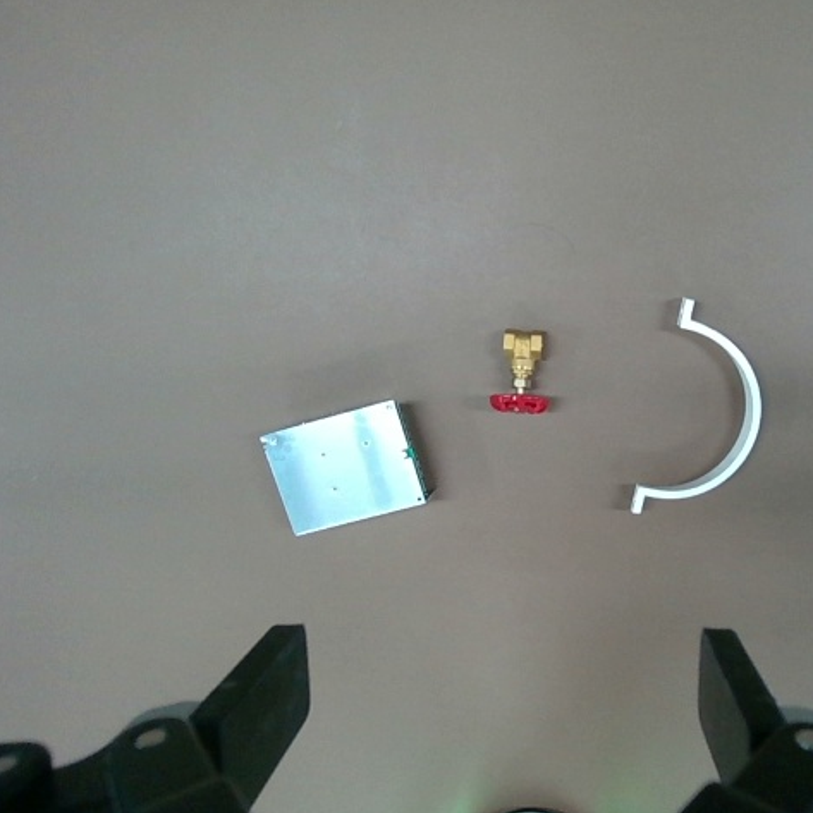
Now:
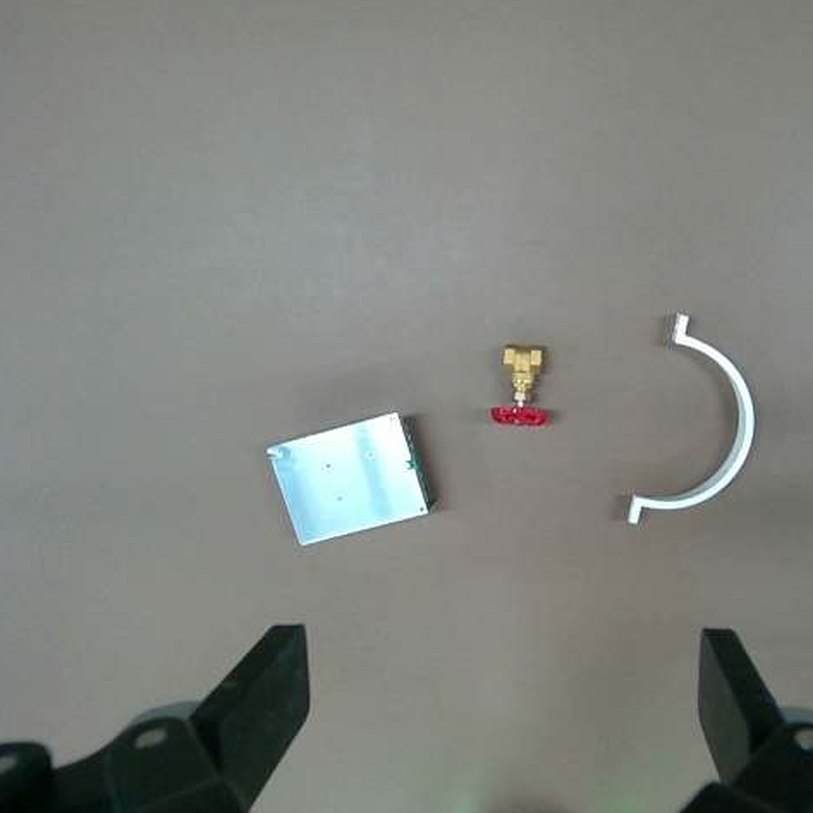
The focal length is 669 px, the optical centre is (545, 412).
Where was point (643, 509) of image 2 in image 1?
[647, 499]
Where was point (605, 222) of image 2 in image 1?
[608, 202]
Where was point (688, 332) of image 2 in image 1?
[694, 317]
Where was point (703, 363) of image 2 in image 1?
[709, 348]
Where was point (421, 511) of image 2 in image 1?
[419, 501]
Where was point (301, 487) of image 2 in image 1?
[295, 476]
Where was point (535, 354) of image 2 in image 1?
[535, 340]
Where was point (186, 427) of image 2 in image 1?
[177, 414]
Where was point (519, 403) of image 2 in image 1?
[519, 389]
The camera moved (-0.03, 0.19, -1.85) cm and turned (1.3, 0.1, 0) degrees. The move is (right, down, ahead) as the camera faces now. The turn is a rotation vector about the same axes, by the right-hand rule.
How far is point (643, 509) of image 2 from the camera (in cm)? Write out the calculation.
Match in image 1: (647, 499)
Lens distortion: small
Without the rotation = (647, 499) rotated by (-1.3, -0.1, 0) degrees = (646, 514)
Parallax in y = 514 − 509 = 5 px, too small to triangulate
Depth by eye ≈ 64.6 cm
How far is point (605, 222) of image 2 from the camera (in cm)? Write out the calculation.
Match in image 1: (608, 202)
Lens distortion: small
Without the rotation = (608, 202) rotated by (-1.3, -0.1, 0) degrees = (606, 219)
Parallax in y = 219 − 222 = -3 px, too small to triangulate
Depth by eye ≈ 60.9 cm
